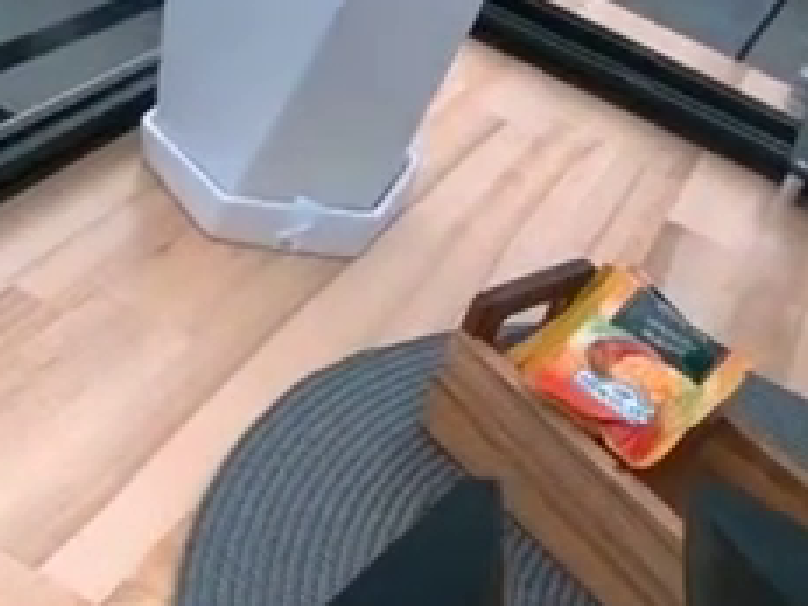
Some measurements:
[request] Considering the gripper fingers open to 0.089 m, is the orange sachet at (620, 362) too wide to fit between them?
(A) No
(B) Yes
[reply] (A) No
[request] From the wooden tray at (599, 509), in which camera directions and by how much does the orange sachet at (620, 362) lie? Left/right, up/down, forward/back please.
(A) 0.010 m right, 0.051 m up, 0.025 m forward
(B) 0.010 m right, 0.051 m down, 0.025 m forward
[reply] (A) 0.010 m right, 0.051 m up, 0.025 m forward
